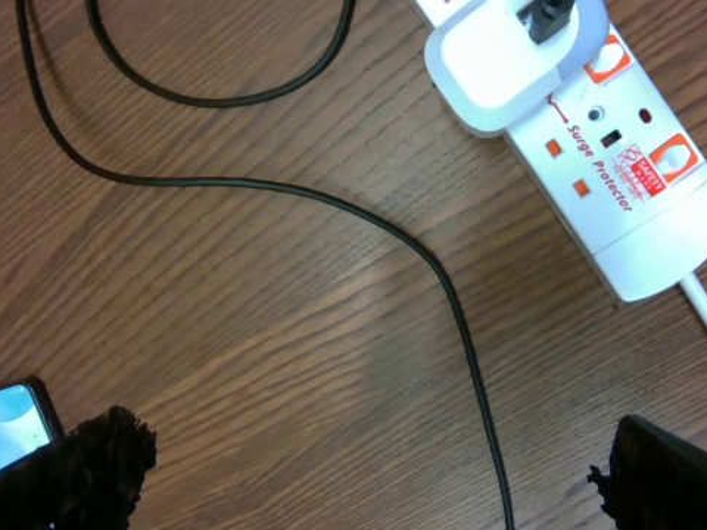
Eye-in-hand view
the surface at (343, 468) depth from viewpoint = 28.5cm
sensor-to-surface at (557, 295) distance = 24.5cm
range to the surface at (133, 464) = 9.3cm
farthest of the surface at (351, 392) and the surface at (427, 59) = the surface at (351, 392)
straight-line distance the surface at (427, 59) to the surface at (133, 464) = 17.7cm
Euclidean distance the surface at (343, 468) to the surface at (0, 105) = 30.4cm
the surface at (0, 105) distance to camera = 30.2cm
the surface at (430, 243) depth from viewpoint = 25.6cm
